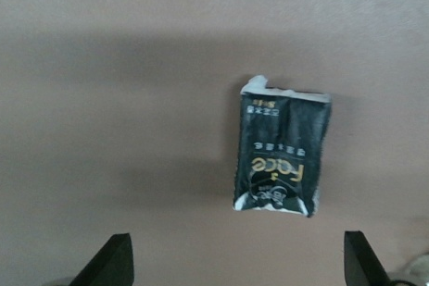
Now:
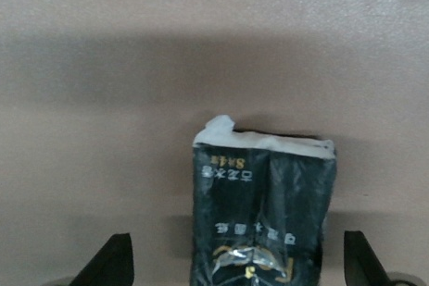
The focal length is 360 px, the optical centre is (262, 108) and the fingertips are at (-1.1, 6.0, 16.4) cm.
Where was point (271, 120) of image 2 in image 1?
[289, 81]
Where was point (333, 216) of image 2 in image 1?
[328, 147]
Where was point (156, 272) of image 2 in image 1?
[204, 187]
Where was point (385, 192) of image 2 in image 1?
[364, 132]
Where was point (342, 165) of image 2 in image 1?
[335, 112]
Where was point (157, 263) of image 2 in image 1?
[204, 182]
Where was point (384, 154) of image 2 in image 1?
[363, 106]
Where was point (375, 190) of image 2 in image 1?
[357, 130]
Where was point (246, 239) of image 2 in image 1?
[273, 154]
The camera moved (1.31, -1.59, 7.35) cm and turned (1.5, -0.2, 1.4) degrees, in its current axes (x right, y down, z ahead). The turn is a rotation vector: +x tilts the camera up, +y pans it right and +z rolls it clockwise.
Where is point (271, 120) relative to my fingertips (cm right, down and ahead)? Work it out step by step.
Same point in image 1: (289, 81)
Lens distortion: small
Without the rotation = (289, 81) rotated by (-1.5, 0.2, -1.4) degrees = (290, 90)
Shift in y = 90 - 120 = -30 px
Pixels from centre = 90 - 108 = -18 px
Depth = (focal length · move down - pixels from centre · move ahead) / shift = (360 · (-1.59) - (-18) · 7.35) / (-30) = (-572.4 - (-132.3)) / (-30) = -440.1 / (-30) = 14.7 cm
Right of the camera = (x - centre x) · depth / focal length = (271 - 262) · 14.7 / 360 = 0.4 cm
Down from the camera = (y - centre y) · depth / focal length = (120 - 108) · 14.7 / 360 = 0.5 cm
Offset = (right, down, depth) - fingertips = (0.4, 0.5, 14.7) - (-1.1, 6.0, 16.4) = (1.5, -5.5, -1.7) cm
Between the fingers? no
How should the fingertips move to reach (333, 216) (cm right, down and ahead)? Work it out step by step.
Same point in image 1: (328, 147)
Lens distortion: small
Without the rotation = (328, 147) rotated by (-1.5, 0.2, -1.4) degrees = (331, 155)
Shift in y = 155 - 216 = -61 px
Pixels from centre = 155 - 108 = 47 px
Depth = (focal length · move down - pixels from centre · move ahead) / shift = (360 · (-1.59) - 47 · 7.35) / (-61) = (-572.4 - 345.45) / (-61) = -917.85 / (-61) = 15.0 cm
Right of the camera = (x - centre x) · depth / focal length = (333 - 262) · 15.0 / 360 = 3.0 cm
Down from the camera = (y - centre y) · depth / focal length = (216 - 108) · 15.0 / 360 = 4.5 cm
Offset = (right, down, depth) - fingertips = (3.0, 4.5, 15.0) - (-1.1, 6.0, 16.4) = (4.1, -1.5, -1.4) cm
Between the fingers? maybe
